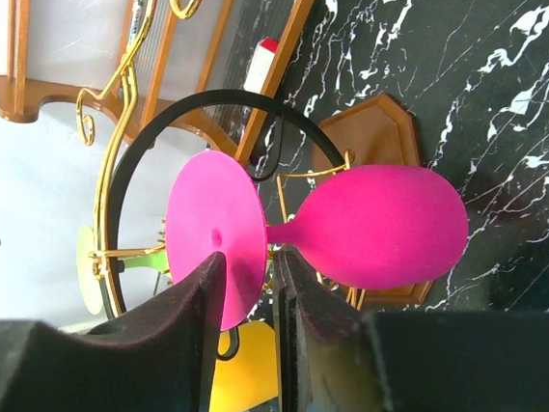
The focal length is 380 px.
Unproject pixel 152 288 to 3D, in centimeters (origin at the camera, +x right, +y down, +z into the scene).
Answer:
(-29.4, 20.1, 90.9)

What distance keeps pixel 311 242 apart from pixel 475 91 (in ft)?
0.80

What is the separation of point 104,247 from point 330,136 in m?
0.29

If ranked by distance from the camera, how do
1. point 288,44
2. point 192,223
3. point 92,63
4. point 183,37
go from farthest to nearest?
point 183,37
point 92,63
point 288,44
point 192,223

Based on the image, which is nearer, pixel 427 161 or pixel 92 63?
pixel 427 161

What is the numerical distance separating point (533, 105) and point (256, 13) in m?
0.39

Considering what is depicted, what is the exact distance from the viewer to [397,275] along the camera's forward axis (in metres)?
0.20

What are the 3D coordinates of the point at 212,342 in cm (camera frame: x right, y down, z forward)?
(-1.8, 4.0, 11.2)

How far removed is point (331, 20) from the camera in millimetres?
447

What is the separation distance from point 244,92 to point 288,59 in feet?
0.68

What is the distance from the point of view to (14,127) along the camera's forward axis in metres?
0.53

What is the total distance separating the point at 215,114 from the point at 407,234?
506 millimetres

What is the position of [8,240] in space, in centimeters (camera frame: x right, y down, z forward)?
(-45.0, 5.9, 62.7)

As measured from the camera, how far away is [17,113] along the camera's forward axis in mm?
429

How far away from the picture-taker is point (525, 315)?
0.04m

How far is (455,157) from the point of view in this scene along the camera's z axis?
348 millimetres

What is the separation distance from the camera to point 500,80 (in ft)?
1.04

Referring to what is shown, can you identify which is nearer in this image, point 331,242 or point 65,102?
point 331,242

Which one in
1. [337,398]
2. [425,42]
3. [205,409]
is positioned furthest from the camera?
[425,42]

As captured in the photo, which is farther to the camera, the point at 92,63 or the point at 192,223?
the point at 92,63

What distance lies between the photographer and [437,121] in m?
0.36

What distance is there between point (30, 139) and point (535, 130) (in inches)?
24.48

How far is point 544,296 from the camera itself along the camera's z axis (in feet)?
0.99
